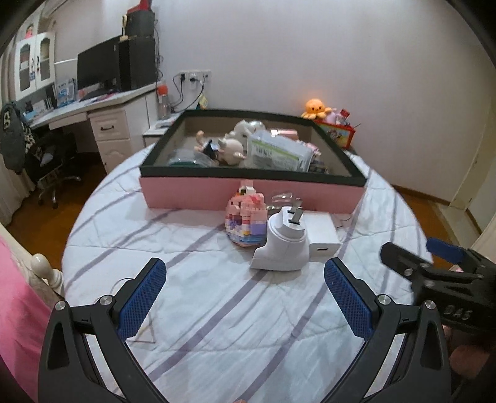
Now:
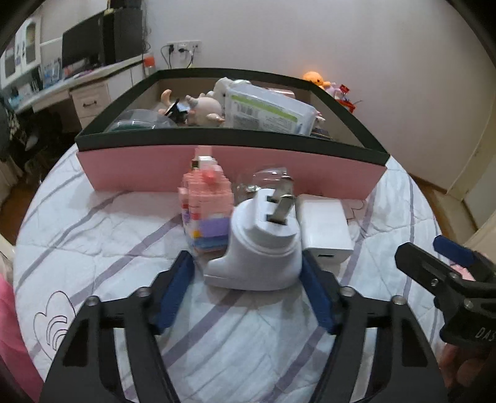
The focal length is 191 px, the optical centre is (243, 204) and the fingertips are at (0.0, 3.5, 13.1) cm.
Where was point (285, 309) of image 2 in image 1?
[295, 282]
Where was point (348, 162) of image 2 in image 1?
[337, 187]
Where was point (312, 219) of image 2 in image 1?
[310, 225]
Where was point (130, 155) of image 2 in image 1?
[186, 183]
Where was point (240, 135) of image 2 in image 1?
[263, 173]
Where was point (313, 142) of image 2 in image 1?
[311, 175]
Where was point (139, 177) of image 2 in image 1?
[189, 198]
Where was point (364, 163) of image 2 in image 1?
[349, 187]
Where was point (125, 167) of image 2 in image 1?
[179, 191]
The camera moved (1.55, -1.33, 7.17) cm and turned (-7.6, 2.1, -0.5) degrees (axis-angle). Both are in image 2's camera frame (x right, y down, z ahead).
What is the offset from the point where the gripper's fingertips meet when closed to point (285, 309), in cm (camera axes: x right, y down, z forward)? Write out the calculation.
In image 1: (295, 282)
Lens distortion: too large to triangulate
Estimated depth ≈ 10.2 cm
Right of the camera ≈ 2.6 cm
Down from the camera ≈ 6.5 cm
Offset = (right, down, depth) - fingertips = (2.6, 6.5, 10.2) - (0.0, 3.5, 13.1) = (2.6, 3.0, -2.9) cm
Would the fingertips close on that exact spot? no
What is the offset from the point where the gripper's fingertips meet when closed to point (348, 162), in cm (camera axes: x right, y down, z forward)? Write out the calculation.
In image 1: (337, 187)
Lens distortion: too large to triangulate
Estimated depth ≈ 13.7 cm
Right of the camera ≈ 8.6 cm
Down from the camera ≈ -3.4 cm
Offset = (right, down, depth) - fingertips = (8.6, -3.4, 13.7) - (0.0, 3.5, 13.1) = (8.6, -6.9, 0.6) cm
Would the fingertips close on that exact spot? no
